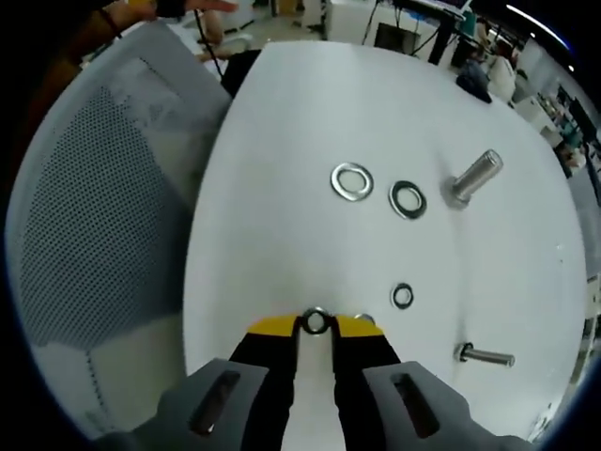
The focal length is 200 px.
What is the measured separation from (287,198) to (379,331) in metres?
0.110

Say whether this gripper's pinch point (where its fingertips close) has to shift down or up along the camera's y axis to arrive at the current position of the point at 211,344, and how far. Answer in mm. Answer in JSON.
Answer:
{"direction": "down", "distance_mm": 20}

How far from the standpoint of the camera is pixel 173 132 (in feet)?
0.470

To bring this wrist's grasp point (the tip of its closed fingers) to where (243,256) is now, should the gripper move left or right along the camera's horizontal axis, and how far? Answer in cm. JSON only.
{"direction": "left", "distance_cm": 4.9}

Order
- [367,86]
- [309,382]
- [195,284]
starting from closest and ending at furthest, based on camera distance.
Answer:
[309,382] → [195,284] → [367,86]

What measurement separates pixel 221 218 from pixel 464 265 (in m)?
0.206

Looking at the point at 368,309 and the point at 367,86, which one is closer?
the point at 368,309

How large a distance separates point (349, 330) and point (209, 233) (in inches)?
4.67

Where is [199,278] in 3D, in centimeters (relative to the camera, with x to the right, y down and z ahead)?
(-7.9, 3.6, 12.9)

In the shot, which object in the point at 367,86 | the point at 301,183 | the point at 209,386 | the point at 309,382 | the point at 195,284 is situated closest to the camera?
the point at 209,386

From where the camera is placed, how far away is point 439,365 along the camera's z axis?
0.104 meters

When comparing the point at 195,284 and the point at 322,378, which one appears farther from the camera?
the point at 195,284

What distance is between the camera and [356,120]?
0.591 feet

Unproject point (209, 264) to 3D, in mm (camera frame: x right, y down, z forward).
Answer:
(-71, 26, 133)

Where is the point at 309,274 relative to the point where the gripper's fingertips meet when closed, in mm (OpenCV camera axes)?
(-3, -31, 5)

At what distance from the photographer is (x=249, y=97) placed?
19.8 cm

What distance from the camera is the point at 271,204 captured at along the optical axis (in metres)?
0.148

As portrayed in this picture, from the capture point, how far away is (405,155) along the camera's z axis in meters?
0.166

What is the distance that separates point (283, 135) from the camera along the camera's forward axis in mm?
172

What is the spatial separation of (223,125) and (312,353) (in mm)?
225

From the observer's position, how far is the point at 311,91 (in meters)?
0.199

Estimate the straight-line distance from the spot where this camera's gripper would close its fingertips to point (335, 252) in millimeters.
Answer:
50

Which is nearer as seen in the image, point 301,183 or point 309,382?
point 309,382

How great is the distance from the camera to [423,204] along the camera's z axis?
148 millimetres

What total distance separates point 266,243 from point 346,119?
146mm

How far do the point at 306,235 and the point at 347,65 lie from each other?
0.284 m

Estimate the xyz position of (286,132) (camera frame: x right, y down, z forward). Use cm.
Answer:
(-1.9, -9.1, 17.3)
